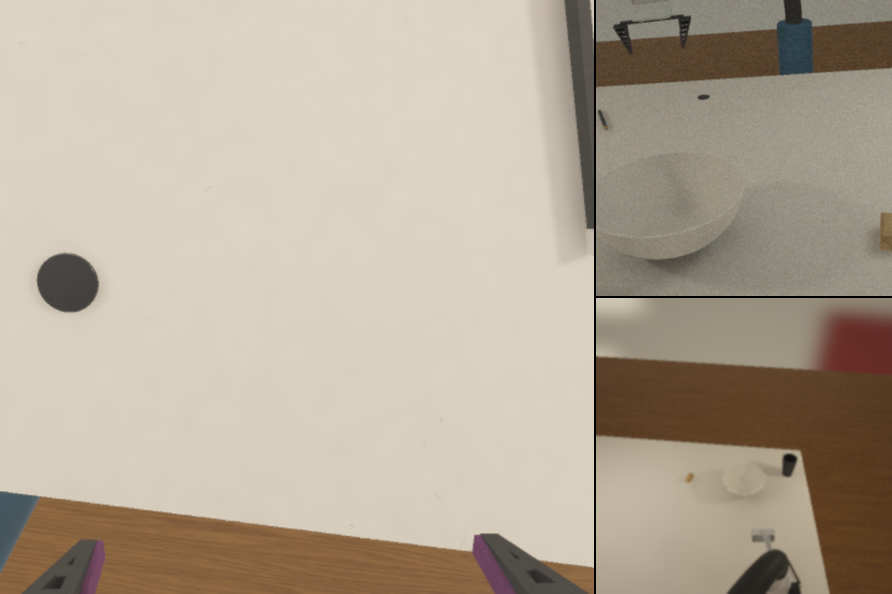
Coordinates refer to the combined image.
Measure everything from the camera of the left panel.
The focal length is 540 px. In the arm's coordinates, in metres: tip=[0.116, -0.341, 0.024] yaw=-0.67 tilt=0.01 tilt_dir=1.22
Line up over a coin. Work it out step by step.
Coin: at (67, 282)
Spot straight below the gripper: (266, 385)
Offset right in the image ~ -0.073 m
Offset up in the image ~ 0.045 m
Image right, in the arm's axes = (cos(yaw), sin(yaw)) = (cos(-0.67), sin(-0.67)) = (0.784, -0.621)
Image up, in the arm's axes = (-sin(yaw), cos(yaw)) = (0.621, 0.784)
Move = offset right * image right + offset up * image up = -0.073 * (0.784, -0.621) + 0.045 * (0.621, 0.784) = (-0.029, 0.081) m
New position = tip + move = (0.116, -0.341) + (-0.029, 0.081) = (0.087, -0.260) m
Distance to move = sqrt((-0.029)**2 + 0.081**2) = 0.086 m
Lined up before moving (within 0.02 m)? 0.086 >= 0.02, so no
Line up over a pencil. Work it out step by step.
Pencil: at (588, 125)
Spot straight below the gripper: (266, 385)
Offset right in the image ~ 0.104 m
Offset up in the image ~ 0.094 m
Image right, in the arm's axes = (cos(yaw), sin(yaw)) = (cos(-0.67), sin(-0.67)) = (0.784, -0.621)
Image up, in the arm's axes = (-sin(yaw), cos(yaw)) = (0.621, 0.784)
Move = offset right * image right + offset up * image up = 0.104 * (0.784, -0.621) + 0.094 * (0.621, 0.784) = (0.140, 0.009) m
New position = tip + move = (0.116, -0.341) + (0.140, 0.009) = (0.256, -0.332) m
Distance to move = sqrt(0.140**2 + 0.009**2) = 0.140 m
Lined up before moving (within 0.02 m)? 0.140 >= 0.02, so no
